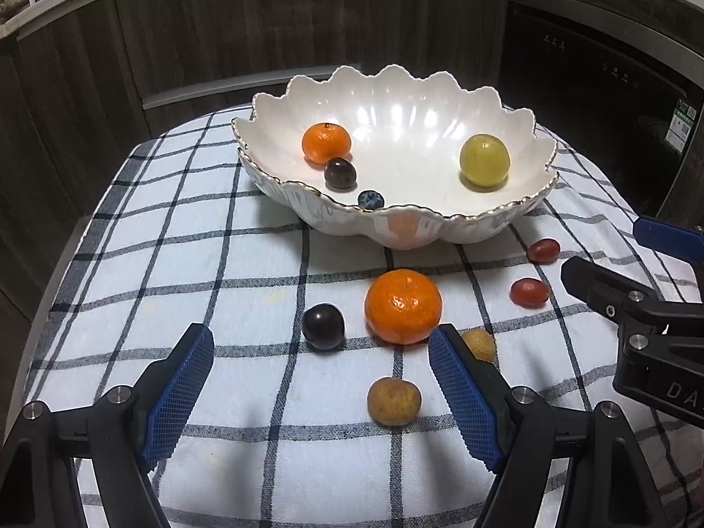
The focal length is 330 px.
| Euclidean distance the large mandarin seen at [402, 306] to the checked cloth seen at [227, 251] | 5.6 in. |
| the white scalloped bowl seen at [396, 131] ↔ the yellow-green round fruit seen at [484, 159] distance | 5.1 in. |
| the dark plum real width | 1.1 in. |
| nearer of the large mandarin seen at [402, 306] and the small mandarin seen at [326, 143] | The large mandarin. |
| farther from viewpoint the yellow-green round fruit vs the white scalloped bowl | The white scalloped bowl. |
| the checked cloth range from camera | 9.8 in. |
